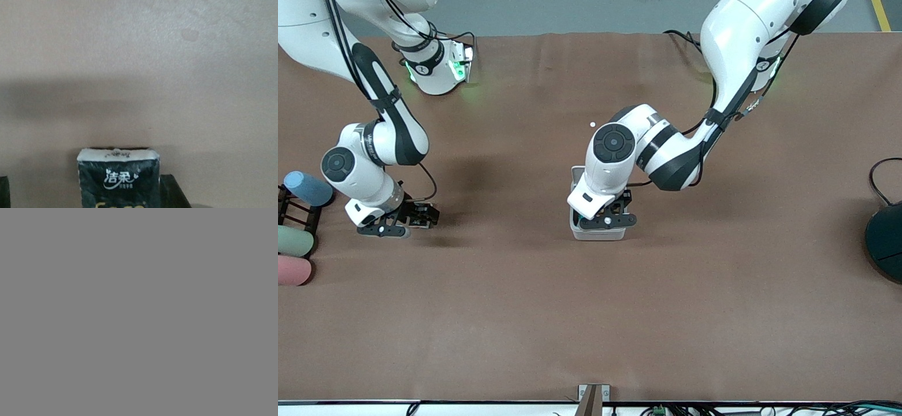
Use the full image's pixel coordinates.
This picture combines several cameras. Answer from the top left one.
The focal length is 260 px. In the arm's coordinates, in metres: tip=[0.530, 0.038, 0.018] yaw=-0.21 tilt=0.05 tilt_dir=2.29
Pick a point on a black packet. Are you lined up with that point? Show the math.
Black packet: at (118, 199)
Where the gripper would land: (84, 180)
Offset right in the image ≈ 0.022 m
Offset up in the image ≈ -0.011 m
Image right, in the arm's axes = (cos(yaw), sin(yaw)) = (cos(-0.21), sin(-0.21)) = (0.978, -0.208)
Image up, in the arm's axes = (-sin(yaw), cos(yaw)) = (0.208, 0.978)
Move = offset right * image right + offset up * image up = 0.022 * (0.978, -0.208) + (-0.011) * (0.208, 0.978) = (0.019, -0.015) m
Goal = tip + move = (0.530, 0.038) + (0.019, -0.015) = (0.549, 0.023) m
Distance to move = sqrt(0.019^2 + (-0.015)^2) = 0.024 m
Lined up (within 0.02 m)? 0.024 >= 0.02, so no
